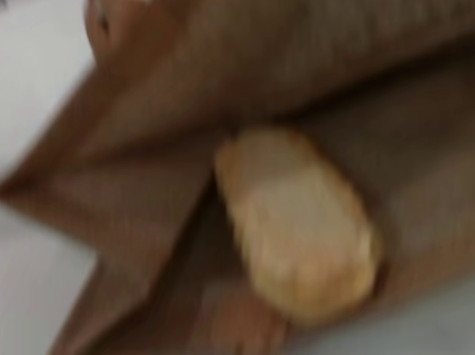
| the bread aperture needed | 6.5 cm |
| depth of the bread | 30.5 cm |
